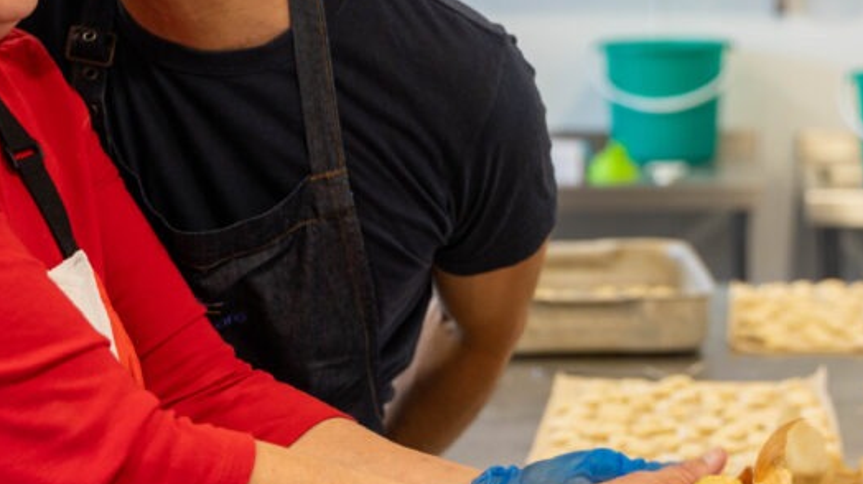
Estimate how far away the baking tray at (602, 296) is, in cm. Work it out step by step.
Opposite edges: (534, 293), (713, 293)
True size ≈ 28.8 cm
Size in the image = 713 - 534 = 179 px
Focal length ≈ 1730 px
Depth = focal length * true size / size in the image = 1730 * 28.8 / 179 = 278.3 cm
